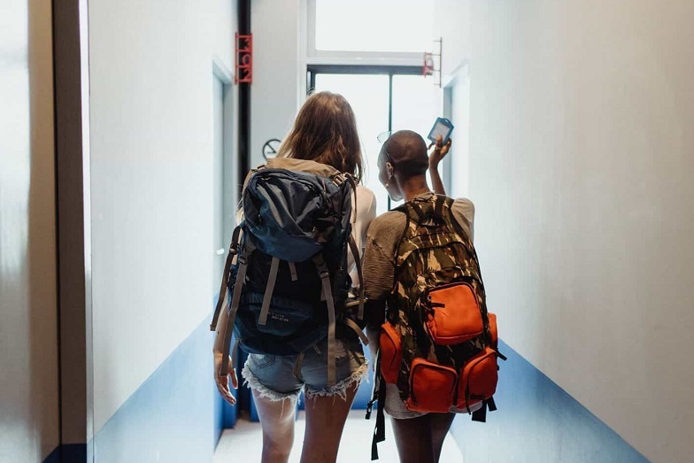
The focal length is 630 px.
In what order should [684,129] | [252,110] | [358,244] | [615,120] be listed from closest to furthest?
[684,129] < [615,120] < [358,244] < [252,110]

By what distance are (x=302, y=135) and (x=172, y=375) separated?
0.88 m

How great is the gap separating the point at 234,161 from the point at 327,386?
93.8 inches

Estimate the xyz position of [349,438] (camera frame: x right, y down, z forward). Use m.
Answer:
(0.01, 1.18, 3.62)

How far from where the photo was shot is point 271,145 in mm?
3868

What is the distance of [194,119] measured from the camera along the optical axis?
2455mm

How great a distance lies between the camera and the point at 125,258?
58.9 inches

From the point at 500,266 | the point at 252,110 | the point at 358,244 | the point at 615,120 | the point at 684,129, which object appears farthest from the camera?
the point at 252,110

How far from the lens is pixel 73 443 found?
3.95ft

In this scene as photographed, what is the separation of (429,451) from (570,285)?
1.87ft

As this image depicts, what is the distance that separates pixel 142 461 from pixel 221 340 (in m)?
0.38

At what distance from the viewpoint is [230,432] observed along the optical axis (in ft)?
12.2

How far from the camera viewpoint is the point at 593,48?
1.48 m

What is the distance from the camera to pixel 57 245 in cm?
120

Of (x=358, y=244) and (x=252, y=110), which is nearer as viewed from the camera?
(x=358, y=244)

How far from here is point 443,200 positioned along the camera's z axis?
5.37ft

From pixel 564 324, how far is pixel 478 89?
4.46ft

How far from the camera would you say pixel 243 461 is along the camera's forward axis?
330 centimetres

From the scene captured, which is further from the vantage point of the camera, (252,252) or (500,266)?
(500,266)

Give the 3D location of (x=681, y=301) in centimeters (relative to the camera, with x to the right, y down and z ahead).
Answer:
(57, 12, 108)

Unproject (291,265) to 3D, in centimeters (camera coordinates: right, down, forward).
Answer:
(-12, 8, 142)

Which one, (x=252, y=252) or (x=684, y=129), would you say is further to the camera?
(x=252, y=252)

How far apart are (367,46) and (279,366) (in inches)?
123
